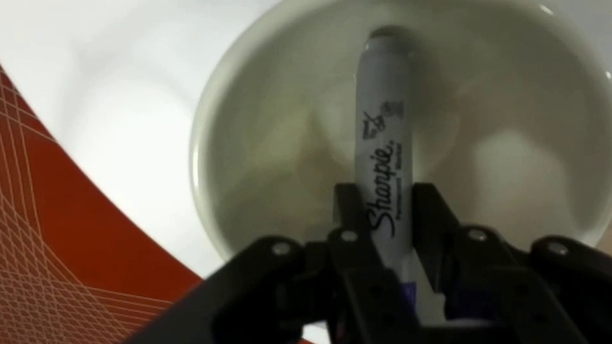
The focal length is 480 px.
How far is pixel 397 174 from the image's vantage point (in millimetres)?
157

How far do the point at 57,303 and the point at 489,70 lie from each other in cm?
63.7

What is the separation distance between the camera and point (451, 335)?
0.094 meters

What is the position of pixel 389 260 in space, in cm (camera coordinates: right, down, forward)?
(2.7, 2.8, 15.5)

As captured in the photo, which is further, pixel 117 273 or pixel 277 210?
pixel 117 273

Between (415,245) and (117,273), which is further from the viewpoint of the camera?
(117,273)

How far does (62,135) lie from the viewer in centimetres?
21.1

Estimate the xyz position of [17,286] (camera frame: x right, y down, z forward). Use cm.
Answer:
(-37.5, 14.9, 61.6)

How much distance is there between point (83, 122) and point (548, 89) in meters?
0.185

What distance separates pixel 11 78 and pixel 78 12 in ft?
0.139

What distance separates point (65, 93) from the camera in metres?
0.203

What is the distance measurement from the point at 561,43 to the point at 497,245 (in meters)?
0.059

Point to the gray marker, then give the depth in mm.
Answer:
(384,123), 159 mm

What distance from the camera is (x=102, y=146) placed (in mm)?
215

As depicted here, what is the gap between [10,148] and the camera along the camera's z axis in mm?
518

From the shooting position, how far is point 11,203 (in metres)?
0.553

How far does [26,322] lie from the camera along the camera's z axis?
646 mm

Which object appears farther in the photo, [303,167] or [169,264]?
[169,264]
